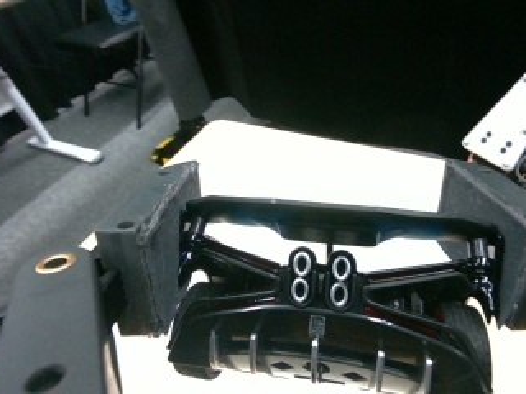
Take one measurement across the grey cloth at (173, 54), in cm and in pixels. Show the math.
Real span: about 14.8 cm
Endpoints: (156, 62), (191, 48)
Span in pixels = sqrt((191 - 156)^2 + (62 - 48)^2) = 38 px
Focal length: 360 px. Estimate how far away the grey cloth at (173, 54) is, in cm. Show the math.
Distance = focal length * real span / span in pixels = 360 * 14.8 / 38 = 140.2 cm
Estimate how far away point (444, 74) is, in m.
0.959
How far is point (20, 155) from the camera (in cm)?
185.6
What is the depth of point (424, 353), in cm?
7.6
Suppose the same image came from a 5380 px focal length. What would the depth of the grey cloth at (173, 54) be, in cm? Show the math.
Distance = focal length * real span / span in pixels = 5380 * 14.8 / 38 = 2095.4 cm
